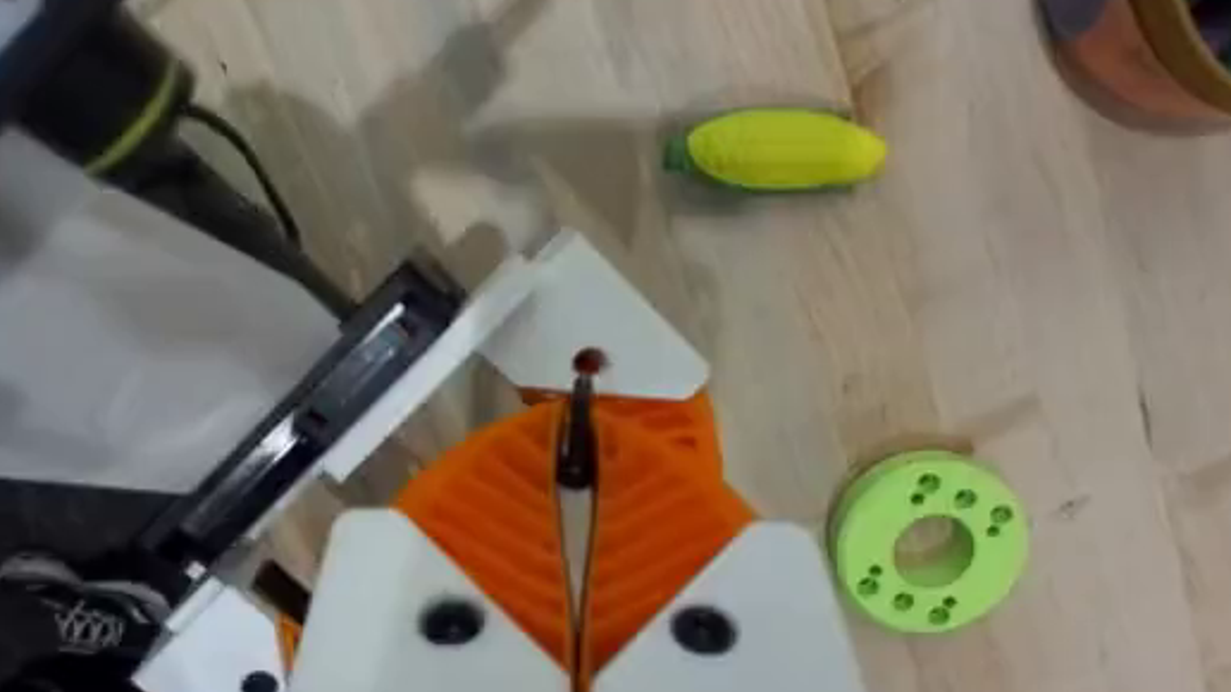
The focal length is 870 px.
- how wide is the yellow vegetable, more than 10 mm?
- yes
- Please, the length of the yellow vegetable?
- 90 mm
- I'd like to know which is nearer the camera: the yellow vegetable or the orange bucket.
- the orange bucket
